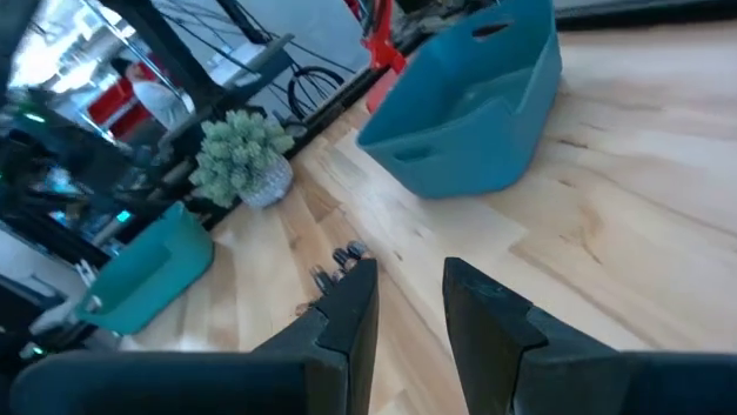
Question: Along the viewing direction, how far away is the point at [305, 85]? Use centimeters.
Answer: 152.8

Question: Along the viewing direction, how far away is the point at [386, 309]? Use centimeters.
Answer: 29.6

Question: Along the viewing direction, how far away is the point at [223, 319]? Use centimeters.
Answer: 44.6

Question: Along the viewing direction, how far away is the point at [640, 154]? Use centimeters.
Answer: 25.4

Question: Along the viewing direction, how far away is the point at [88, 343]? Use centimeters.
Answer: 69.2

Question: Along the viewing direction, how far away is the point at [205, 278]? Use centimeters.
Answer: 57.1

